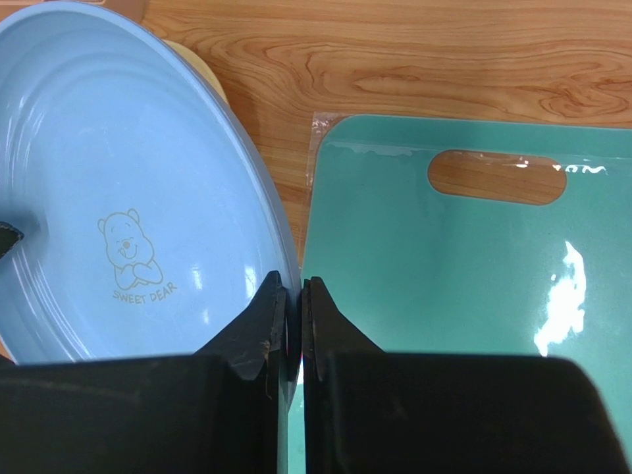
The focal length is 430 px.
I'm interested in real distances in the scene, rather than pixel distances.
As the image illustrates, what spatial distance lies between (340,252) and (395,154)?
83 mm

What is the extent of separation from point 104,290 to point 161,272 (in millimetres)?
41

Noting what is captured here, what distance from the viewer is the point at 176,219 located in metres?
0.172

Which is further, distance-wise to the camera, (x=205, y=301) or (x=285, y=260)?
(x=205, y=301)

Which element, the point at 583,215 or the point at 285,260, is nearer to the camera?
the point at 285,260

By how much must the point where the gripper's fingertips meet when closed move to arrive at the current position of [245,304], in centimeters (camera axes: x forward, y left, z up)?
(1.2, 2.0, -0.9)

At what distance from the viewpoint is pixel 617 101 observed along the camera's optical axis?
0.843 ft

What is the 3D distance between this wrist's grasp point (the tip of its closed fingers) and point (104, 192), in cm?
10.2

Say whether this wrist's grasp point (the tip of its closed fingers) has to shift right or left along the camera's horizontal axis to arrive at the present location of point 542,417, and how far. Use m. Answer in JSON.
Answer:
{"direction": "right", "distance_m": 0.024}

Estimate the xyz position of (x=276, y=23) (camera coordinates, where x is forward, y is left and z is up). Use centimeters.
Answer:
(34.0, 3.2, 17.3)

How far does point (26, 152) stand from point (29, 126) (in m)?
0.014

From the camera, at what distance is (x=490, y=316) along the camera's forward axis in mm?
286

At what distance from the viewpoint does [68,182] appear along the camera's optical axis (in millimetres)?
192

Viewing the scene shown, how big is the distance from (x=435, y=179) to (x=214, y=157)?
189 mm

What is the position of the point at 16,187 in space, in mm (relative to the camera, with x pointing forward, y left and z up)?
(201, 148, 24)

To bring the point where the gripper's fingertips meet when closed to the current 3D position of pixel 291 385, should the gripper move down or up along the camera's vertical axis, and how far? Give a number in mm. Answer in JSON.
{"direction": "down", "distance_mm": 23}

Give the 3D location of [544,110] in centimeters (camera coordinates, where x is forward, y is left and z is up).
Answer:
(27.1, -14.3, 8.0)

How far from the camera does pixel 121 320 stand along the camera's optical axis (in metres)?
0.201

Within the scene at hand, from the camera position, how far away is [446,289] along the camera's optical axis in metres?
0.297

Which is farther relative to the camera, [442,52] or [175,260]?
[442,52]

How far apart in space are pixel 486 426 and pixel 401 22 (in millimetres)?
322

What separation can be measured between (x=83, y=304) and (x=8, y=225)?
52mm

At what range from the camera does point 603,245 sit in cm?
26.2

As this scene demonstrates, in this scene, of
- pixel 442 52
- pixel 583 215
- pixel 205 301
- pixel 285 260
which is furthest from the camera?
pixel 442 52

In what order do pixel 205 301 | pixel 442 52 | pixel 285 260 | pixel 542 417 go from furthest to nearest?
pixel 442 52 > pixel 205 301 > pixel 285 260 > pixel 542 417

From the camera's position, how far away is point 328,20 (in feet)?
1.058

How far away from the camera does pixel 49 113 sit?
178mm
